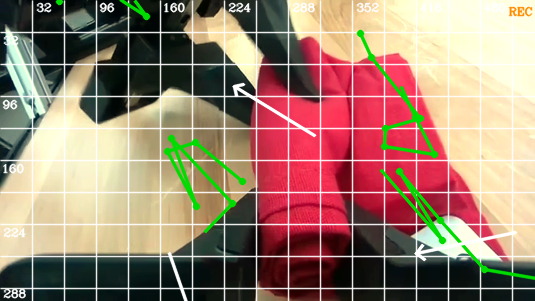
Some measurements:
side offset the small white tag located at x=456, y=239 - Right: 4 centimetres.
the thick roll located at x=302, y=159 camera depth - 8 centimetres.
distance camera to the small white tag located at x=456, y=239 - 8 centimetres.
